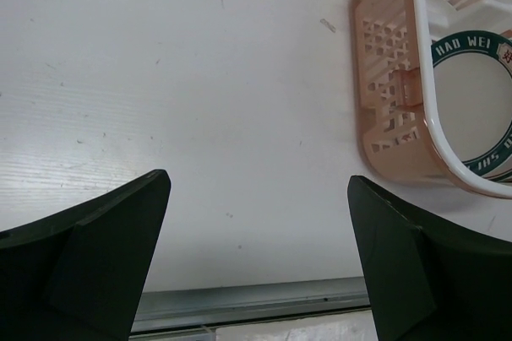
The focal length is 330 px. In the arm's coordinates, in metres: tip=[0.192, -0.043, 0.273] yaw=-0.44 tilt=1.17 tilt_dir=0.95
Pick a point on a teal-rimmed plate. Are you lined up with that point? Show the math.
Teal-rimmed plate: pixel (473, 118)
Spot straight below the gripper: (177, 207)
Gap right in the image ≈ 0.335 m
Gap up in the image ≈ 0.112 m
Image right, in the arm's axes = (cos(yaw), sin(yaw)) = (cos(-0.44), sin(-0.44)) = (0.905, -0.426)
Image up, in the arm's axes = (-sin(yaw), cos(yaw)) = (0.426, 0.905)
Move = gap right × image right + gap up × image up = 0.335 × (0.905, -0.426) + 0.112 × (0.426, 0.905) = (0.351, -0.041) m
Target = tip + move = (0.192, -0.043) + (0.351, -0.041) = (0.543, -0.084) m
Distance to move = √(0.351² + (-0.041)²) = 0.353 m
Lined up (within 0.02 m)? 0.353 ≥ 0.02, so no
